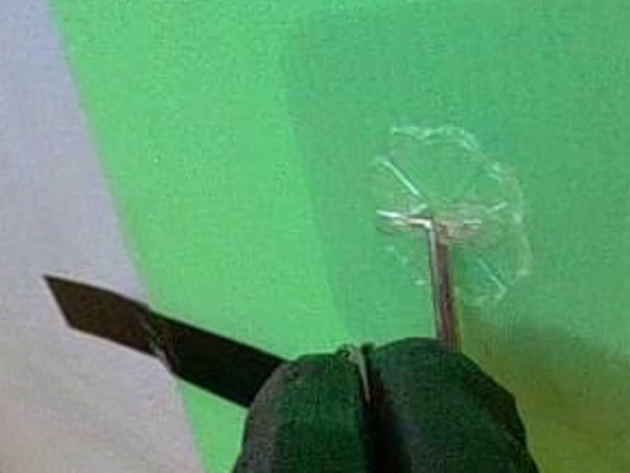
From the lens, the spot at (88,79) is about 18.1 centimetres away.
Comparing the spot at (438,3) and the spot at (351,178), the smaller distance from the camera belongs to the spot at (438,3).
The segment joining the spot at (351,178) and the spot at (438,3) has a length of 3.1 centimetres.
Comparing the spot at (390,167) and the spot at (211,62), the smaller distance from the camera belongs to the spot at (390,167).
